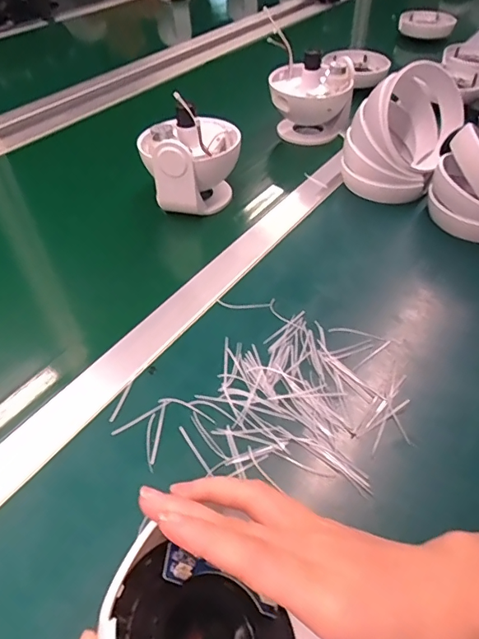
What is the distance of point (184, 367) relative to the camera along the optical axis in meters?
0.396

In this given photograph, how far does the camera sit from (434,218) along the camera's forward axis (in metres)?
0.538

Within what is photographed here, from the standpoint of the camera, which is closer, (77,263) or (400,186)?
(400,186)

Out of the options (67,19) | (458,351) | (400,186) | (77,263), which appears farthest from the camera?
(67,19)

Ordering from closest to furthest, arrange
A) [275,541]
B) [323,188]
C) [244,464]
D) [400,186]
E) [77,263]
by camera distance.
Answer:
[275,541], [244,464], [400,186], [323,188], [77,263]

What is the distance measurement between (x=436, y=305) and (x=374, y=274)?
71 mm

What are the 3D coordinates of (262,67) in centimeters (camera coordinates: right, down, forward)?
(3.7, -39.4, 72.8)

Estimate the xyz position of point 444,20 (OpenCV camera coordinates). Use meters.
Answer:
(0.455, -0.666, 1.036)

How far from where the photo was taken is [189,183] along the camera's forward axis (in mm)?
516

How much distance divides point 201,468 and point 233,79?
657mm

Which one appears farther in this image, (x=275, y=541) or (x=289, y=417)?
(x=289, y=417)

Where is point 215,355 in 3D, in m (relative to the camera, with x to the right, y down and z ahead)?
(-0.021, 0.031, 0.401)

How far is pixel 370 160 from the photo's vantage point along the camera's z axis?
542 mm

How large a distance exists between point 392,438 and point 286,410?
3.20 inches

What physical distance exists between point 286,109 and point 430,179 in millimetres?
231

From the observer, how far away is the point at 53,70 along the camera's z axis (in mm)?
1328

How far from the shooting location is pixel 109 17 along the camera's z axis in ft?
5.548

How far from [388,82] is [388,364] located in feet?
1.094

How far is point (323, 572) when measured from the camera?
7.18 inches

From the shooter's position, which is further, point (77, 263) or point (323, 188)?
point (77, 263)

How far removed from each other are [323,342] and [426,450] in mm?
121

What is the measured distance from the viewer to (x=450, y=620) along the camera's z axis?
18.7 cm

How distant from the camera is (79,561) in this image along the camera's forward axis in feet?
0.952
